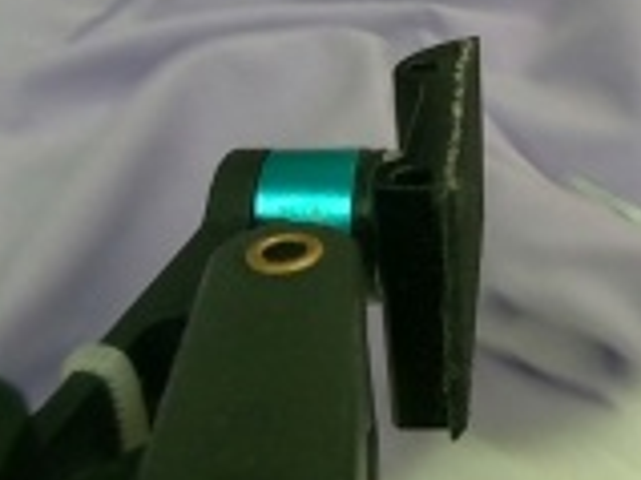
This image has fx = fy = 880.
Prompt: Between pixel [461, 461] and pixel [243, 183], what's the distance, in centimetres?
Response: about 10.1 cm

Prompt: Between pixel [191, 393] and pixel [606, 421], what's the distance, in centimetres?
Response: about 12.8 cm

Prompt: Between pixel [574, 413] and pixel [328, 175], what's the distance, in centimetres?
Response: about 10.7 cm

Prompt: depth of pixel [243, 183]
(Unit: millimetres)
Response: about 91 mm

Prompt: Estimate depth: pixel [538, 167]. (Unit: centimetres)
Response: about 20.8 cm

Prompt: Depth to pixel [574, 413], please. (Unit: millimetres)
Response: about 174 mm

